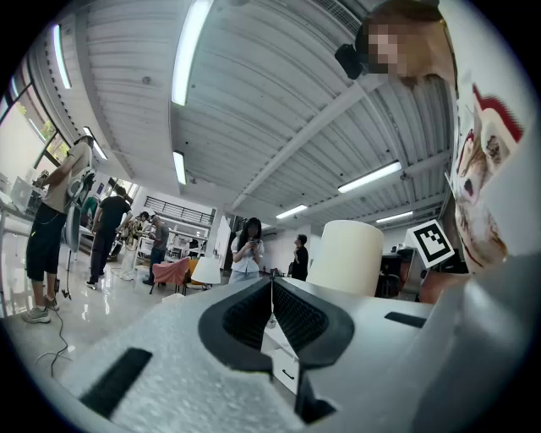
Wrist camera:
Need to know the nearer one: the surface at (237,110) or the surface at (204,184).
surface at (237,110)

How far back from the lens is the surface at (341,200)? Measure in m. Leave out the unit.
3.30

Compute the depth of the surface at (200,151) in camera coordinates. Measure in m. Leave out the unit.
2.30

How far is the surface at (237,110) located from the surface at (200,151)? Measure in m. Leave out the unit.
1.28

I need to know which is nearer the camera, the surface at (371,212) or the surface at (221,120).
surface at (221,120)

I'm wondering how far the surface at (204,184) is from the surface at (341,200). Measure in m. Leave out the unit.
4.05

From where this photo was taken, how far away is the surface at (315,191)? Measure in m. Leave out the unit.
3.26

